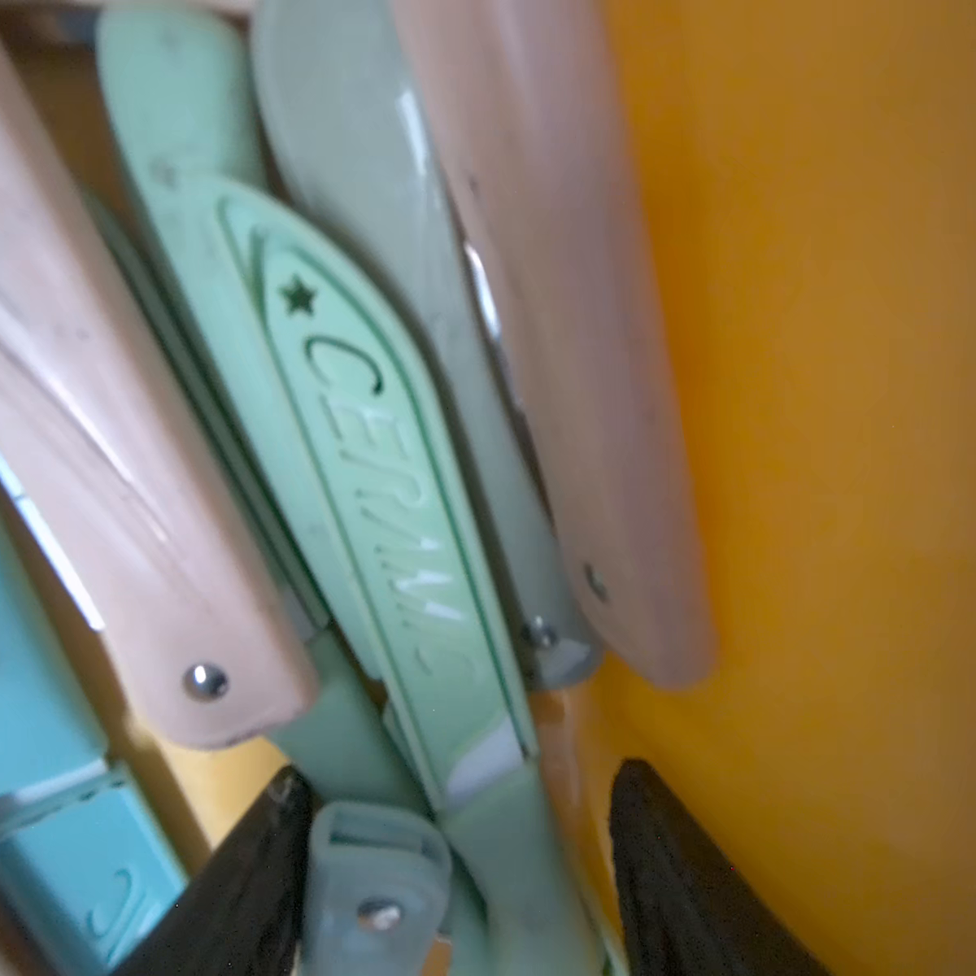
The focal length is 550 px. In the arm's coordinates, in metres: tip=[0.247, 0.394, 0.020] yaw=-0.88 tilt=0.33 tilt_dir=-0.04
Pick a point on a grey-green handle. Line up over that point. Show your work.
Grey-green handle: pixel (377, 887)
Spot straight below the gripper: (453, 797)
Error right in the image ~ -0.015 m
Error up in the image ~ -0.001 m
Image right, in the arm's axes = (cos(yaw), sin(yaw)) = (cos(-0.88), sin(-0.88)) = (0.637, -0.771)
Image up, in the arm's axes = (-sin(yaw), cos(yaw)) = (0.771, 0.637)
Move = error right * image right + error up * image up = -0.015 * (0.637, -0.771) + (-0.001) * (0.771, 0.637) = (-0.010, 0.011) m
New position = tip + move = (0.247, 0.394) + (-0.010, 0.011) = (0.237, 0.405) m
Length of the move = sqrt((-0.010)**2 + 0.011**2) = 0.015 m
Lined up before moving (within 0.02 m)? 0.015 < 0.02, so yes
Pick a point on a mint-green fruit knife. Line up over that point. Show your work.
Mint-green fruit knife: pixel (385, 472)
Spot straight below the gripper: (453, 797)
Error right in the image ~ -0.013 m
Error up in the image ~ 0.056 m
Image right, in the arm's axes = (cos(yaw), sin(yaw)) = (cos(-0.88), sin(-0.88)) = (0.637, -0.771)
Image up, in the arm's axes = (-sin(yaw), cos(yaw)) = (0.771, 0.637)
Move = error right * image right + error up * image up = -0.013 * (0.637, -0.771) + 0.056 * (0.771, 0.637) = (0.035, 0.046) m
New position = tip + move = (0.247, 0.394) + (0.035, 0.046) = (0.282, 0.440) m
Length of the move = sqrt(0.035**2 + 0.046**2) = 0.058 m
Lined up before moving (within 0.02 m)? 0.058 >= 0.02, so no
